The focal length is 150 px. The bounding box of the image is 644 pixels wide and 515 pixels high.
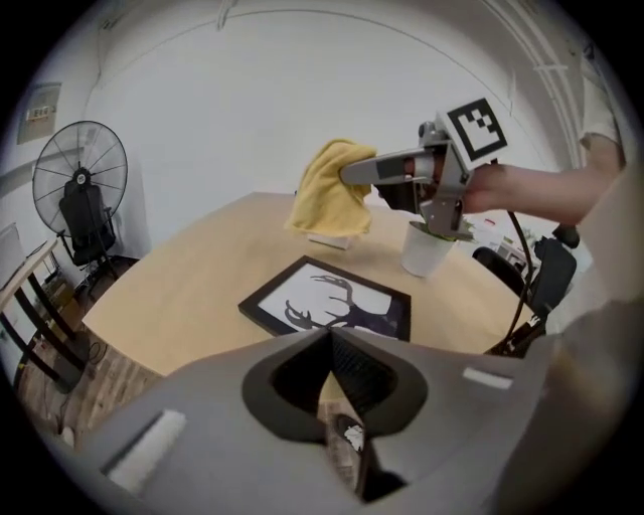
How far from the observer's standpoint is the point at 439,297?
23.8 centimetres

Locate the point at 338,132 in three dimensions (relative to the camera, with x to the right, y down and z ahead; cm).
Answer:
(9.2, -74.0, 74.8)

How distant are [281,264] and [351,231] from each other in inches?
5.71

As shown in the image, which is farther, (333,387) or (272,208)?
(272,208)

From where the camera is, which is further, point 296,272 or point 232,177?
point 232,177

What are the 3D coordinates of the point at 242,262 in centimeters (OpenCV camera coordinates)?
(-15.3, 1.1, 26.4)

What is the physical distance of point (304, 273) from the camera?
0.251 m

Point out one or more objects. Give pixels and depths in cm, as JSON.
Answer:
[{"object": "cloth", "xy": [327, 192], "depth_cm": 18.3}]

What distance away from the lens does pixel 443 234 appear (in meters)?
0.157

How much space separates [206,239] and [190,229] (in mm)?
106

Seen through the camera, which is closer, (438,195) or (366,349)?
(366,349)

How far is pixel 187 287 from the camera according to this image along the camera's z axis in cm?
18.7

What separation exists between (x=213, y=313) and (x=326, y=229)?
7.45 inches

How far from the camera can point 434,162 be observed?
117mm

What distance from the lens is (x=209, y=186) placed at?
2.816ft

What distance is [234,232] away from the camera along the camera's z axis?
36.5 centimetres

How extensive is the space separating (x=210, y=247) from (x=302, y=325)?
0.273m

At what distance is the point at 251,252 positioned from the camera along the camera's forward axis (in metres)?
0.295
